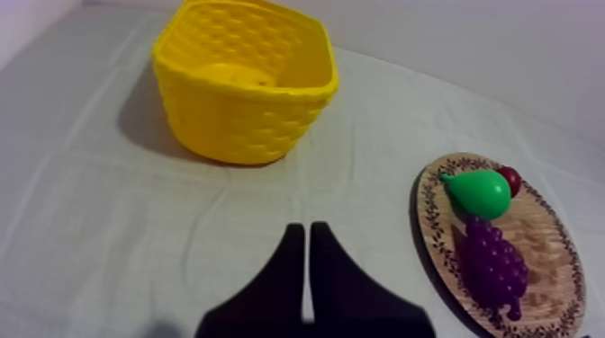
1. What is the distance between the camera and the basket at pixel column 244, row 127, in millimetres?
338
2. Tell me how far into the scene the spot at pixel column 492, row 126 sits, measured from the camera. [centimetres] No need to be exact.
66
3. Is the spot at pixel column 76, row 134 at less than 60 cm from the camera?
yes
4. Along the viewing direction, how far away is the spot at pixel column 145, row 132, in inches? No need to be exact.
16
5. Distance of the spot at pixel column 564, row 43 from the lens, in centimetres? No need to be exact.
64
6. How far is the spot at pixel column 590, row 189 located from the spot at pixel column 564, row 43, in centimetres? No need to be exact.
37
